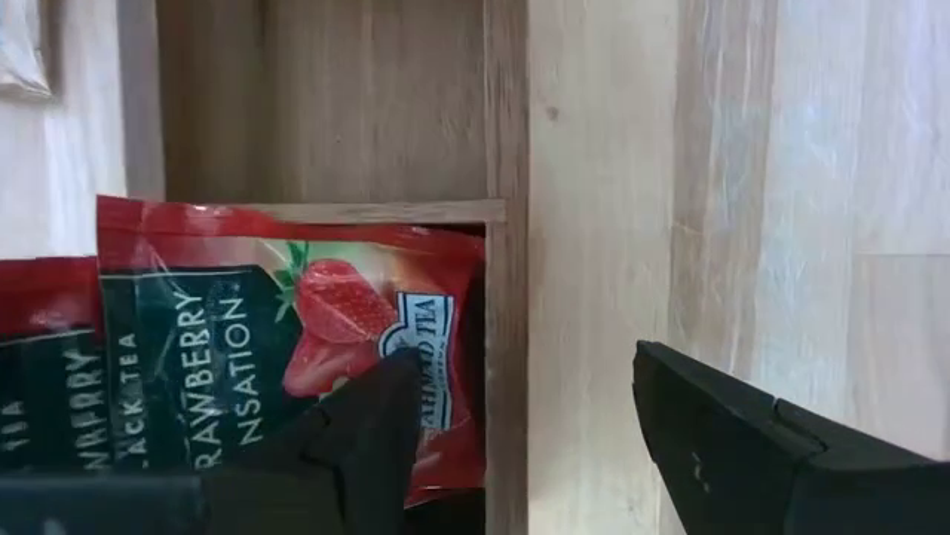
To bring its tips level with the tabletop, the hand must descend 2.4 cm.
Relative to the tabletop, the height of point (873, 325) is 0.0 cm.
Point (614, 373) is 0.0 cm above the tabletop.
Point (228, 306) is 4.9 cm above the tabletop.
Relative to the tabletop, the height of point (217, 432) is 5.4 cm.
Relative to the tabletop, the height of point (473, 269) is 2.8 cm.
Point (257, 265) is 4.6 cm above the tabletop.
